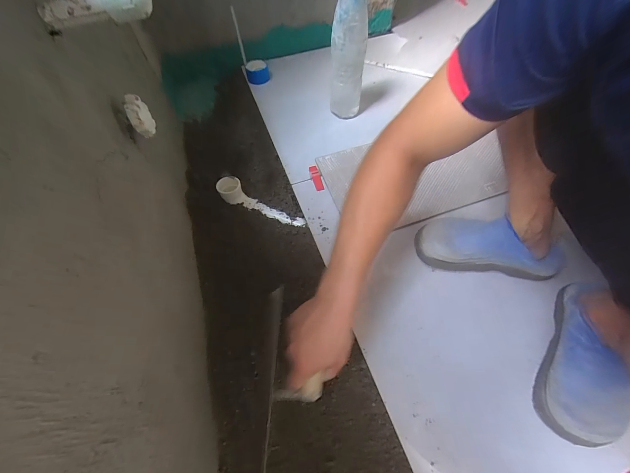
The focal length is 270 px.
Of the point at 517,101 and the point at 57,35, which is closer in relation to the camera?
the point at 517,101

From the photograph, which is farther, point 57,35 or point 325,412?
point 325,412

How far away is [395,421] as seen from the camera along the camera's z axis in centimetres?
43.3

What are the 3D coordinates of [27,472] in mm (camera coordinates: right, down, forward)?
(-156, 128, 146)

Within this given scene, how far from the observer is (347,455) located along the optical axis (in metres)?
0.41

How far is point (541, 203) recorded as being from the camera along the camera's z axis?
44.3 cm

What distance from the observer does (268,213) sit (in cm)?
65.3

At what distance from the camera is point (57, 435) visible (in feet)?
0.56

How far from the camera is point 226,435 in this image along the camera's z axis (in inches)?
16.90

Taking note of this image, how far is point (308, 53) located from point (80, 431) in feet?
3.87

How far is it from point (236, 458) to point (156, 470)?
0.20 m

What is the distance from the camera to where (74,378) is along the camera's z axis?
7.73 inches

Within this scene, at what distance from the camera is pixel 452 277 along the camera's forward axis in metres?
0.56

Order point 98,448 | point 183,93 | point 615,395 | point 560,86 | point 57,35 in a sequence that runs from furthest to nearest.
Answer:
point 183,93
point 615,395
point 57,35
point 560,86
point 98,448

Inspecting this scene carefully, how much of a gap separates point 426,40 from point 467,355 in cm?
120.0

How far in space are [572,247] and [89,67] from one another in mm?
833

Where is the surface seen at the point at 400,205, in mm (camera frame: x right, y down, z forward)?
(114, -41, 359)

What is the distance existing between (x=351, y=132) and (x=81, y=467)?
89.9 centimetres

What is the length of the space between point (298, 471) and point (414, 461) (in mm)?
177

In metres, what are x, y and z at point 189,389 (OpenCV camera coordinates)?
(-0.166, 0.203, 0.355)

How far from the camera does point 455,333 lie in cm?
49.8

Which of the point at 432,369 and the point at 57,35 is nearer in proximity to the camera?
the point at 57,35

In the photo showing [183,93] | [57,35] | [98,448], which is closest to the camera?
[98,448]
